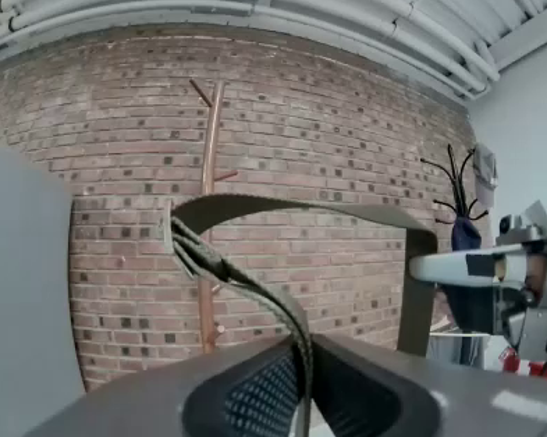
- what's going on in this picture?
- a dark gripper is holding a grey-green strap in front of a brick wall, with a wooden coat stand behind it and a black one with things hung on it off to the right.
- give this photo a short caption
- gripper holding a looped strap
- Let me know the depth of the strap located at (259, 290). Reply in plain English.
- Close to 3.8 inches.
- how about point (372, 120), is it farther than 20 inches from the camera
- yep
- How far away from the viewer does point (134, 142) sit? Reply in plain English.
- The depth is 32.4 inches.
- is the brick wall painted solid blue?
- no, it's reddish brown brick
